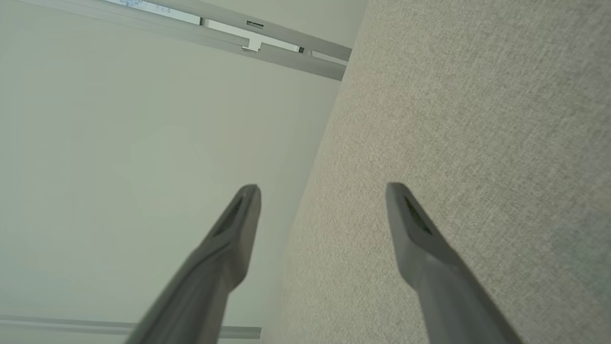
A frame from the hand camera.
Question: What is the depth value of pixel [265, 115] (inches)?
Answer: about 31 in

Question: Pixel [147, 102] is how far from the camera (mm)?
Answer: about 726 mm

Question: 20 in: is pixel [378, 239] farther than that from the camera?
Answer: no

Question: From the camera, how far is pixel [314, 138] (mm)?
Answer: about 822 mm

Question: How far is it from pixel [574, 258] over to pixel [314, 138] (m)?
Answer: about 0.72 m

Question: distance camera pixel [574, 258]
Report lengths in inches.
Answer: about 5 in

